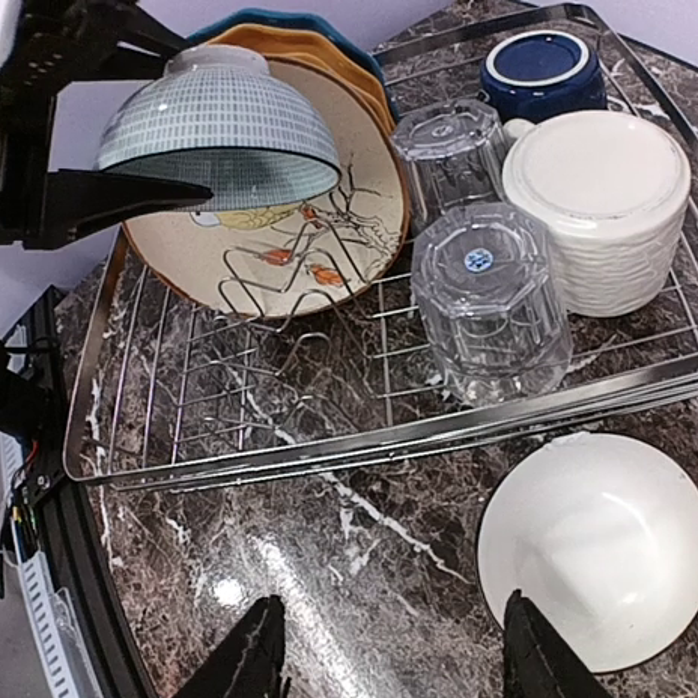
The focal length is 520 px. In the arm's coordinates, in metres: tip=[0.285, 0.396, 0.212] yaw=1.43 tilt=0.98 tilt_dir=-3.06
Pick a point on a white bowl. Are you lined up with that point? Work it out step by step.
White bowl: at (597, 527)
Spot straight below the gripper: (505, 618)
Offset right in the image ≈ 0.054 m
Offset up in the image ≈ 0.042 m
Image right, in the arm's axes = (cos(yaw), sin(yaw)) = (cos(1.43), sin(1.43)) = (0.140, 0.990)
Image up, in the arm's axes = (-sin(yaw), cos(yaw)) = (-0.990, 0.140)
Move = offset right × image right + offset up × image up = 0.054 × (0.140, 0.990) + 0.042 × (-0.990, 0.140) = (-0.034, 0.059) m
Target = tip + move = (0.285, 0.396) + (-0.034, 0.059) = (0.251, 0.455) m
Length of the move = √((-0.034)² + 0.059²) = 0.068 m
Lined up (within 0.02 m)? 0.068 ≥ 0.02, so no
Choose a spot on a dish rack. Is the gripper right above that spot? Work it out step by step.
Dish rack: at (193, 397)
Spot straight below the gripper: (505, 618)
Offset right in the image ≈ -0.240 m
Offset up in the image ≈ 0.171 m
Image right, in the arm's axes = (cos(yaw), sin(yaw)) = (cos(1.43), sin(1.43)) = (0.140, 0.990)
Image up, in the arm's axes = (-sin(yaw), cos(yaw)) = (-0.990, 0.140)
Move = offset right × image right + offset up × image up = -0.240 × (0.140, 0.990) + 0.171 × (-0.990, 0.140) = (-0.203, -0.214) m
Target = tip + move = (0.285, 0.396) + (-0.203, -0.214) = (0.082, 0.182) m
Length of the move = √((-0.203)² + (-0.214)²) = 0.295 m
Lined up (within 0.02 m)? 0.295 ≥ 0.02, so no
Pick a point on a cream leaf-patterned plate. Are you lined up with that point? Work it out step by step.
Cream leaf-patterned plate: at (277, 262)
Spot straight below the gripper: (505, 618)
Offset right in the image ≈ -0.135 m
Offset up in the image ≈ 0.238 m
Image right, in the arm's axes = (cos(yaw), sin(yaw)) = (cos(1.43), sin(1.43)) = (0.140, 0.990)
Image up, in the arm's axes = (-sin(yaw), cos(yaw)) = (-0.990, 0.140)
Move = offset right × image right + offset up × image up = -0.135 × (0.140, 0.990) + 0.238 × (-0.990, 0.140) = (-0.255, -0.100) m
Target = tip + move = (0.285, 0.396) + (-0.255, -0.100) = (0.030, 0.296) m
Length of the move = √((-0.255)² + (-0.100)²) = 0.274 m
Lined up (within 0.02 m)? 0.274 ≥ 0.02, so no
